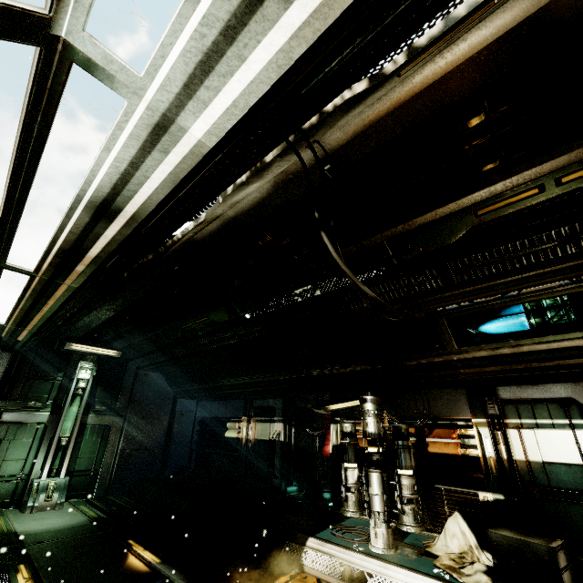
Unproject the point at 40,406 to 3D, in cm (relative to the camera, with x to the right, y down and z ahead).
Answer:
(-768, 353, 892)

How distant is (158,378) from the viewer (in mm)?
11672

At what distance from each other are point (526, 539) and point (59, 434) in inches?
448

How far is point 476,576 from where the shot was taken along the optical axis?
3996 mm

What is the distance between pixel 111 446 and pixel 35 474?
6.43ft

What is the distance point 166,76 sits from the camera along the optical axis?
1.66 m

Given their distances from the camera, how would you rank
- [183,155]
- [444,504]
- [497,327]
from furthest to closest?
[444,504] → [497,327] → [183,155]

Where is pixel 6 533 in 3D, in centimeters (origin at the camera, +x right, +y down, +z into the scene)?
(-600, 510, 614)

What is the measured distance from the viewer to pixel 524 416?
5211mm

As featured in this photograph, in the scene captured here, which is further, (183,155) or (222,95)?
(183,155)

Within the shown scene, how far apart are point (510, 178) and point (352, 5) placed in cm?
266

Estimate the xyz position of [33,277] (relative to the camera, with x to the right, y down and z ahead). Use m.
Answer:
(-3.62, -0.20, 4.09)

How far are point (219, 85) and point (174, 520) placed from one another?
9.42 m

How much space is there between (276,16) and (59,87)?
135 centimetres

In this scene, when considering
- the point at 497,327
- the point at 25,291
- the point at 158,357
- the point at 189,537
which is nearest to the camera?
the point at 25,291

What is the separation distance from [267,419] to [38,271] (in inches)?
296

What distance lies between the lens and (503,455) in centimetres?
525

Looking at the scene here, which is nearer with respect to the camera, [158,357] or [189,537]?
[189,537]

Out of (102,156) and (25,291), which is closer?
(102,156)

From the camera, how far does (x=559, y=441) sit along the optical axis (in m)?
4.81

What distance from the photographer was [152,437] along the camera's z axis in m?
10.9

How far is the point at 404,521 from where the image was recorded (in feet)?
15.1

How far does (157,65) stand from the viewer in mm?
1611
